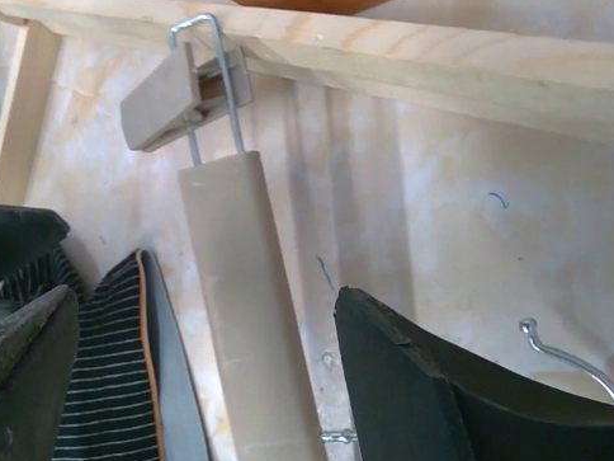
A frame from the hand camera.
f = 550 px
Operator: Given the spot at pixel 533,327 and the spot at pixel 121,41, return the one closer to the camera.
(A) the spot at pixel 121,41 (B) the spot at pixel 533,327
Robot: (B) the spot at pixel 533,327
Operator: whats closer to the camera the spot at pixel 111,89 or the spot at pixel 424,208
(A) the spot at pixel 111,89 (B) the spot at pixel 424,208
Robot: (B) the spot at pixel 424,208
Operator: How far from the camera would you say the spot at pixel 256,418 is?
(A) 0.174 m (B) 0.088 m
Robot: (A) 0.174 m
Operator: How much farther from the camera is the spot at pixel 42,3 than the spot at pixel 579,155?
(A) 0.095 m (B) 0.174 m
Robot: (A) 0.095 m
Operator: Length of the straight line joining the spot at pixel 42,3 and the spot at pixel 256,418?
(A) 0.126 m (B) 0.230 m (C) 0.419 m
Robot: (B) 0.230 m
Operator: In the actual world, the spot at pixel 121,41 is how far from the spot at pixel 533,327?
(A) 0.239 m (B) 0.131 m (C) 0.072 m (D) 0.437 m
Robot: (A) 0.239 m
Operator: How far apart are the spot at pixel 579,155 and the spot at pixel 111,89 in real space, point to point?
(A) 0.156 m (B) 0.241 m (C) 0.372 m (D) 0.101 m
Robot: (B) 0.241 m
